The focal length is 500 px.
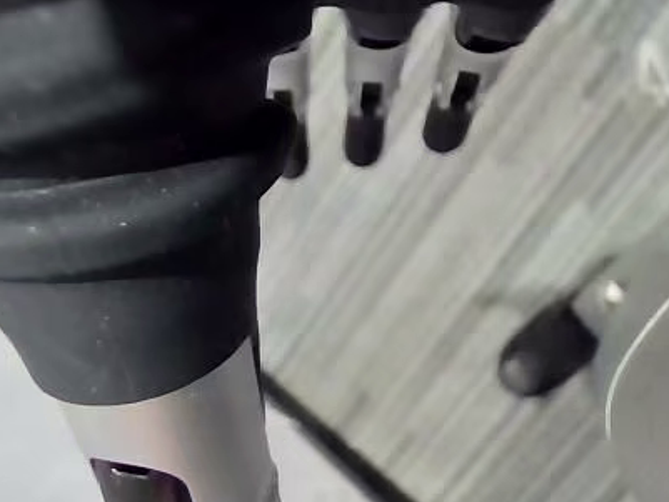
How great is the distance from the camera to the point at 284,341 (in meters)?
0.691

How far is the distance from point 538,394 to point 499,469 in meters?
0.100

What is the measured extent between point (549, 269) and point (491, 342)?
0.344ft

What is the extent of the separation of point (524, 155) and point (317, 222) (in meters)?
0.263

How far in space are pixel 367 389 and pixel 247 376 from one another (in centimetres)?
59.8

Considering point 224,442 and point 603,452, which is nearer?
point 224,442

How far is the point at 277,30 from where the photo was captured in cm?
5.3

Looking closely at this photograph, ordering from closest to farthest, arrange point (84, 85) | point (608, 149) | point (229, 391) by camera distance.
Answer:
point (84, 85) < point (229, 391) < point (608, 149)

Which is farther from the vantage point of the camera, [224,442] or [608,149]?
[608,149]

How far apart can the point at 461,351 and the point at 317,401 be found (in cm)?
20.1

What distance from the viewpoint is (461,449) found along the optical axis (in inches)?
23.87

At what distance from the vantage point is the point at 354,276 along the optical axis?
0.646 metres

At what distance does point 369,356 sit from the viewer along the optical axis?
64.5 centimetres

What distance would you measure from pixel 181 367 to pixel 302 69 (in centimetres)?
9.4

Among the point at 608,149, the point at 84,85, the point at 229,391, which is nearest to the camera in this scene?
the point at 84,85

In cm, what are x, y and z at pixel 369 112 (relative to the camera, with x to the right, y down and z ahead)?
(1.1, -4.5, 16.3)

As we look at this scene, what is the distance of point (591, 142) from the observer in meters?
0.541

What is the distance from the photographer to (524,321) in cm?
57.1

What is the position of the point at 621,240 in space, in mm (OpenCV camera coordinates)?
(299, -11, 536)

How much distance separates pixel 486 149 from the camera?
0.576m

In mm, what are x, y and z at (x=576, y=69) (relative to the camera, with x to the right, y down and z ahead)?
(261, -197, 542)

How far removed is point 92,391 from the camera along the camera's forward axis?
0.205 ft

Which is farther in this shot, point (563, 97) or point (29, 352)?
point (563, 97)
